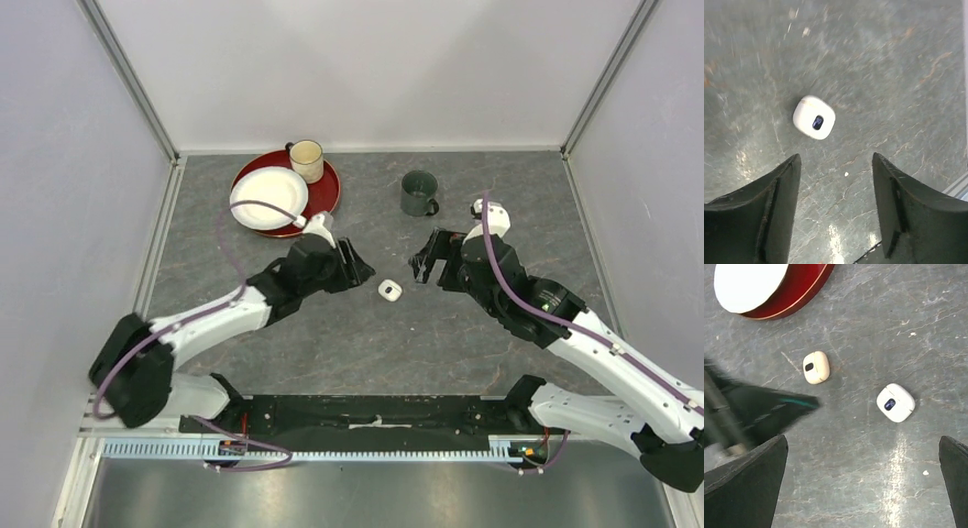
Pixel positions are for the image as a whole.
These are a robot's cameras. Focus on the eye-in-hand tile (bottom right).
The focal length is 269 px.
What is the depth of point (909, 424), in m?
0.386
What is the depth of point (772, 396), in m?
0.259
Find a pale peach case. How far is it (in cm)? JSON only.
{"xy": [816, 367], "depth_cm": 44.0}
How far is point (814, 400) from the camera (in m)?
0.281
